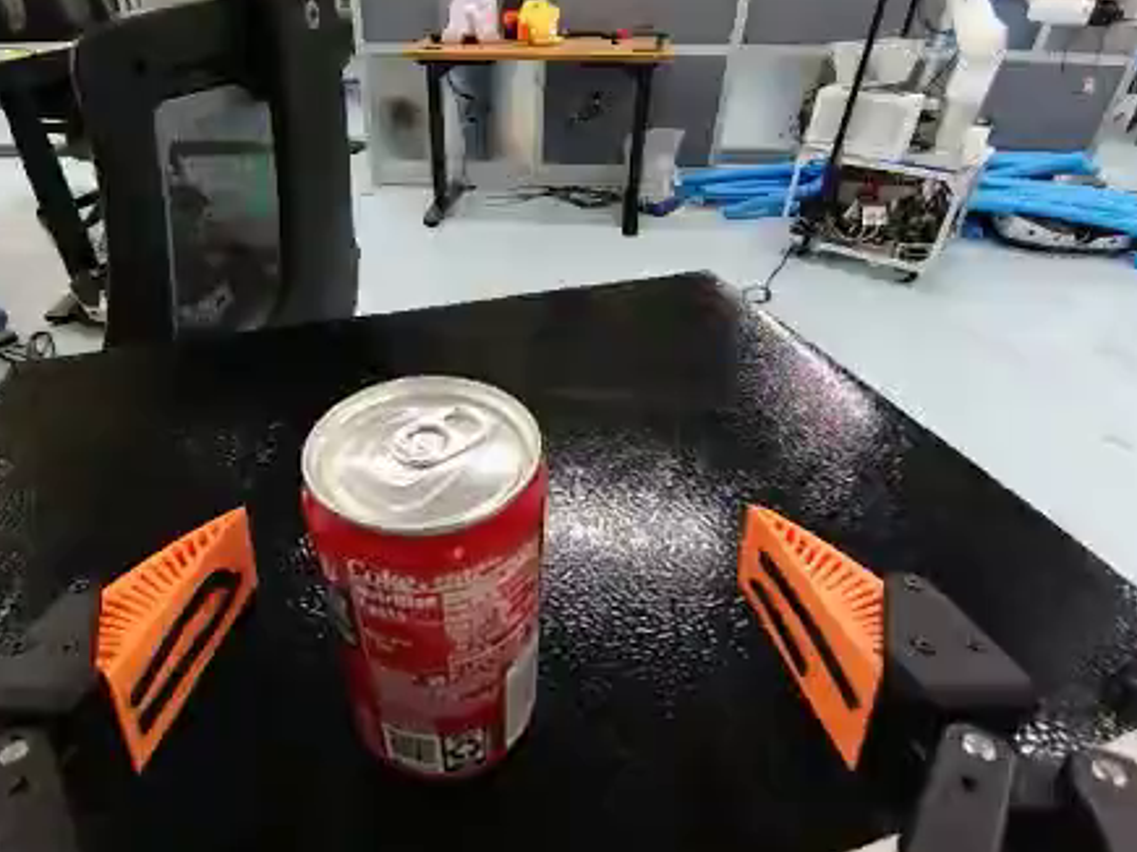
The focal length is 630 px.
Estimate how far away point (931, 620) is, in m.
0.128
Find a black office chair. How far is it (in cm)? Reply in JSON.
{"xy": [233, 129], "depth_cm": 51.8}
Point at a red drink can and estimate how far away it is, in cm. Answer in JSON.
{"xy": [435, 612], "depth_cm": 13.5}
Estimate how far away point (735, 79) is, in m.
2.842
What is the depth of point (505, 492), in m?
0.132
